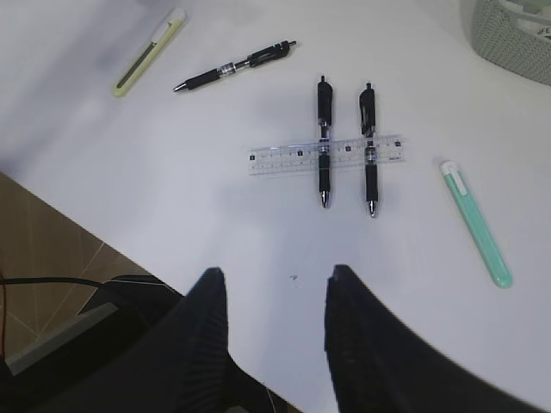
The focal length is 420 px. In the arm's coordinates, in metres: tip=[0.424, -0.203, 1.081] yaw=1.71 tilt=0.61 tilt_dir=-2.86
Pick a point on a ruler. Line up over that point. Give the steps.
Ruler: pixel (325, 155)
Spot straight below the gripper: (297, 269)
Error right in the picture ≈ 0.031 m
Error up in the picture ≈ 0.116 m
Picture right, in the arm's axes = (cos(yaw), sin(yaw)) = (cos(1.71), sin(1.71)) = (-0.139, 0.990)
Picture up, in the arm's axes = (-sin(yaw), cos(yaw)) = (-0.990, -0.139)
Move = error right × picture right + error up × picture up = 0.031 × (-0.139, 0.990) + 0.116 × (-0.990, -0.139) = (-0.119, 0.015) m
Target = tip + move = (0.424, -0.203) + (-0.119, 0.015) = (0.305, -0.188) m
Distance to move = √((-0.119)² + 0.015²) = 0.120 m
Lined up already (within 0.02 m)? 0.120 ≥ 0.02, so no
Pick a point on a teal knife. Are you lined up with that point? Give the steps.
Teal knife: pixel (475, 222)
Spot straight below the gripper: (297, 269)
Error right in the picture ≈ 0.171 m
Error up in the picture ≈ 0.043 m
Picture right, in the arm's axes = (cos(yaw), sin(yaw)) = (cos(1.71), sin(1.71)) = (-0.139, 0.990)
Picture up, in the arm's axes = (-sin(yaw), cos(yaw)) = (-0.990, -0.139)
Move = error right × picture right + error up × picture up = 0.171 × (-0.139, 0.990) + 0.043 × (-0.990, -0.139) = (-0.066, 0.163) m
Target = tip + move = (0.424, -0.203) + (-0.066, 0.163) = (0.358, -0.040) m
Distance to move = √((-0.066)² + 0.163²) = 0.176 m
Lined up (within 0.02 m)? 0.176 ≥ 0.02, so no
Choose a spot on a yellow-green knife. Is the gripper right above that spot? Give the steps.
Yellow-green knife: pixel (147, 52)
Spot straight below the gripper: (297, 269)
Error right in the picture ≈ -0.168 m
Error up in the picture ≈ 0.249 m
Picture right, in the arm's axes = (cos(yaw), sin(yaw)) = (cos(1.71), sin(1.71)) = (-0.139, 0.990)
Picture up, in the arm's axes = (-sin(yaw), cos(yaw)) = (-0.990, -0.139)
Move = error right × picture right + error up × picture up = -0.168 × (-0.139, 0.990) + 0.249 × (-0.990, -0.139) = (-0.223, -0.201) m
Target = tip + move = (0.424, -0.203) + (-0.223, -0.201) = (0.201, -0.404) m
Distance to move = √((-0.223)² + (-0.201)²) = 0.300 m
Lined up (within 0.02 m)? 0.300 ≥ 0.02, so no
